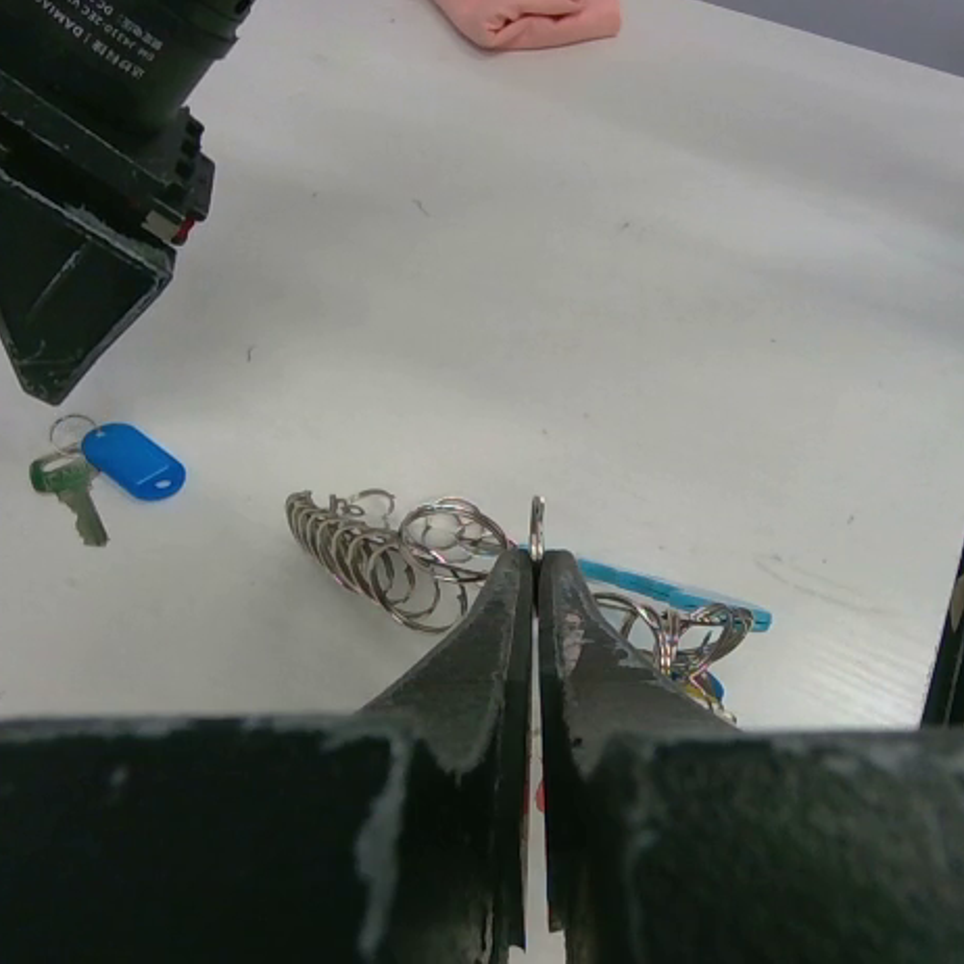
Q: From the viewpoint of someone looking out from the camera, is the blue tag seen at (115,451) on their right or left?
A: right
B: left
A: B
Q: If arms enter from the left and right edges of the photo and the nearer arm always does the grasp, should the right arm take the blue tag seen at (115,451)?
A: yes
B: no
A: B
